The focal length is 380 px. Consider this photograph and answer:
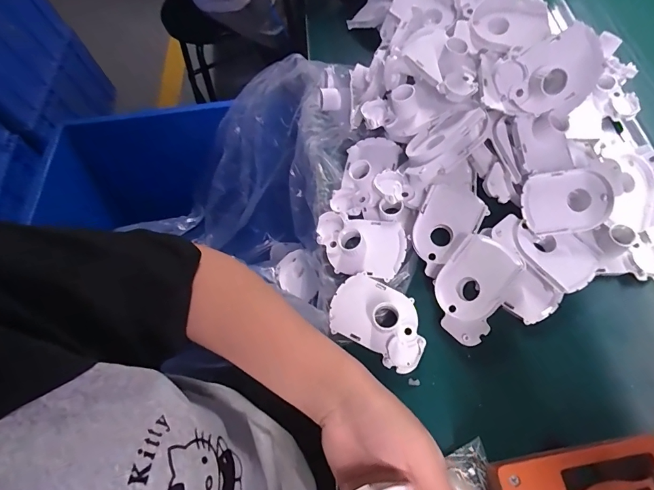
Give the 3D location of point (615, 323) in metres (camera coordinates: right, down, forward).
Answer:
(0.290, 0.078, 0.356)

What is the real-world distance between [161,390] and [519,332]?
0.318 m

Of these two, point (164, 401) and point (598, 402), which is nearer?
point (164, 401)

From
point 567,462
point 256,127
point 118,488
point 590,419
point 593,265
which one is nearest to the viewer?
point 118,488

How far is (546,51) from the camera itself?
349 millimetres

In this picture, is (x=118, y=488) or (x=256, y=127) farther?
(x=256, y=127)

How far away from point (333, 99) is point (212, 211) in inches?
17.11

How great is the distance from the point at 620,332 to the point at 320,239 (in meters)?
0.323

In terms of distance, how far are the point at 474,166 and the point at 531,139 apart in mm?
64

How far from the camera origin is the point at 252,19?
1065 mm

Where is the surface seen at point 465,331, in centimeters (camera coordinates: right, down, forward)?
(13.6, 8.4, 35.6)

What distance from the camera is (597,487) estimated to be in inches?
10.09

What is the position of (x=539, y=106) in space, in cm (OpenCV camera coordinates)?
(22.1, -14.3, 37.2)

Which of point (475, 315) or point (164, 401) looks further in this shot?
point (475, 315)

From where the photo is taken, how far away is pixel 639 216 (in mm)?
380

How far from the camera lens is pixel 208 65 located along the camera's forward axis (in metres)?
1.417

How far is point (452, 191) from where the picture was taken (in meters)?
0.393

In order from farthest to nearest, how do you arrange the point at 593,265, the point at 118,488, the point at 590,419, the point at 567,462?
the point at 593,265, the point at 590,419, the point at 567,462, the point at 118,488

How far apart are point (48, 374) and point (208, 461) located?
0.114 m

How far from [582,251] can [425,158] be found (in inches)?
7.43

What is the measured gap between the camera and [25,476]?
183 mm

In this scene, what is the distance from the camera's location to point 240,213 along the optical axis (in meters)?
0.806

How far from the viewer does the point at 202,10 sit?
3.482 ft
